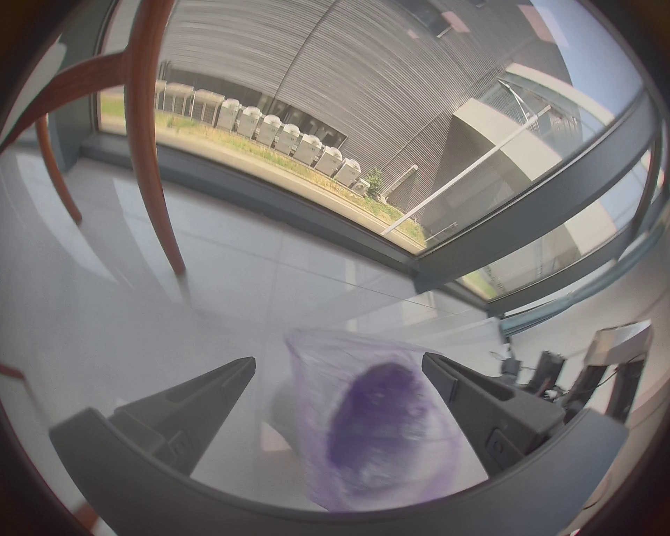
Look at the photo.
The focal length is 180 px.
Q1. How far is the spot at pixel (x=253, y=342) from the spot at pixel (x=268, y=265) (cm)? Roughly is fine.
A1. Straight line: 19 centimeters.

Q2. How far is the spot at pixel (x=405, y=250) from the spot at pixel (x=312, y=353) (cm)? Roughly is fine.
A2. Straight line: 62 centimeters.

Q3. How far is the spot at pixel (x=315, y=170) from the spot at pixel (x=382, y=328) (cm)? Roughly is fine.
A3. Straight line: 55 centimeters.

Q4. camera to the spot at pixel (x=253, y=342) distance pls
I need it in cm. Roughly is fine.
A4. Its depth is about 36 centimeters.

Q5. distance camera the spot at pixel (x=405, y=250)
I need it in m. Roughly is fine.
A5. Around 0.81 meters.

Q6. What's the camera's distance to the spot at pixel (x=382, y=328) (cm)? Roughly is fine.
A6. Looks like 59 centimeters.

